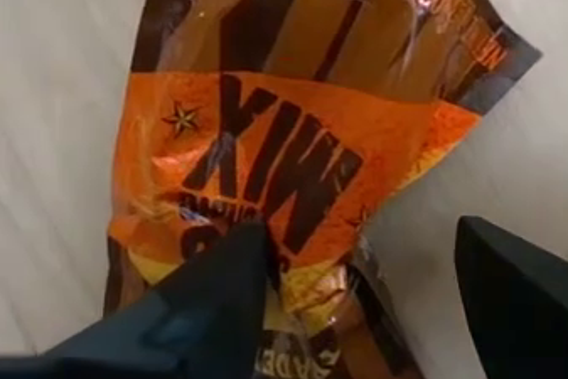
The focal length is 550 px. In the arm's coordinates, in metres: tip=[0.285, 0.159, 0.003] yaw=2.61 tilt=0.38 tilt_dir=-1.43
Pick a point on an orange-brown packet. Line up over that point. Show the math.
Orange-brown packet: at (329, 54)
Where the gripper would land: (376, 242)
Gap right in the picture ≈ -0.005 m
Gap up in the picture ≈ 0.034 m
Picture right, in the arm's axes = (cos(yaw), sin(yaw)) = (cos(2.61), sin(2.61)) = (-0.862, 0.507)
Picture up, in the arm's axes = (-sin(yaw), cos(yaw)) = (-0.507, -0.862)
Move = gap right × picture right + gap up × picture up = -0.005 × (-0.862, 0.507) + 0.034 × (-0.507, -0.862) = (-0.013, -0.032) m
New position = tip + move = (0.285, 0.159) + (-0.013, -0.032) = (0.272, 0.127) m
Distance to move = √((-0.013)² + (-0.032)²) = 0.035 m
Lined up to begin with (within 0.02 m)? 0.035 ≥ 0.02, so no
